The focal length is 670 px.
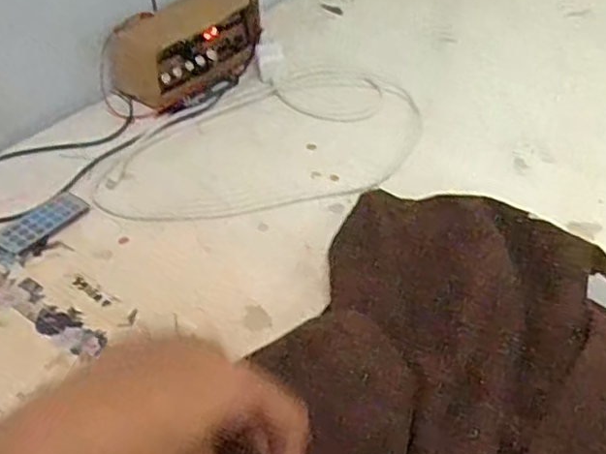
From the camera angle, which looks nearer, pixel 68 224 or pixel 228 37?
pixel 68 224

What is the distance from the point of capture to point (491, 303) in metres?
0.466

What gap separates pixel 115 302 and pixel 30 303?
6.9 centimetres

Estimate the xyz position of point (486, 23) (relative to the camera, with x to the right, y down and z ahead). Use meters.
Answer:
(0.242, -0.269, 0.897)

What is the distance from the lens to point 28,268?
1.852ft

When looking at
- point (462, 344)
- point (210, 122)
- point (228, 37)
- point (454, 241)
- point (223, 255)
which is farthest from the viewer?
point (228, 37)

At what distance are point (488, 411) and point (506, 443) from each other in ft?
0.069

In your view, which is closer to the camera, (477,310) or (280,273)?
(477,310)

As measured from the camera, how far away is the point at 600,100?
0.737 meters

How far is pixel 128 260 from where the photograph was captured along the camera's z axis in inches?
22.64

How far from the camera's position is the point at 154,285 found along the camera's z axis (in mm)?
547

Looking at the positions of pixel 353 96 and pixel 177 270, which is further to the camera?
pixel 353 96

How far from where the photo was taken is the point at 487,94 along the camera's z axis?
0.755 m

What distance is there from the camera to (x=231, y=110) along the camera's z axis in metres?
0.741

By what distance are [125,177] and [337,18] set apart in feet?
1.334

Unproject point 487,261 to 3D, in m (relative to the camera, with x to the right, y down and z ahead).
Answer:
(0.135, 0.026, 0.500)

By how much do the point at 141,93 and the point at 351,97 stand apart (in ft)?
0.762

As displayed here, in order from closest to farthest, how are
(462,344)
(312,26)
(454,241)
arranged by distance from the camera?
(462,344), (454,241), (312,26)

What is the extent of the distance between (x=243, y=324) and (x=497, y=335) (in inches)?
7.50

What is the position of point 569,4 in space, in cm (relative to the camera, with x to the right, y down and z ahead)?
(36.4, -30.4, 93.0)

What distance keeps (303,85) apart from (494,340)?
417mm

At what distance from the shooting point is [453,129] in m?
0.708

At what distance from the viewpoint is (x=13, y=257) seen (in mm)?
570
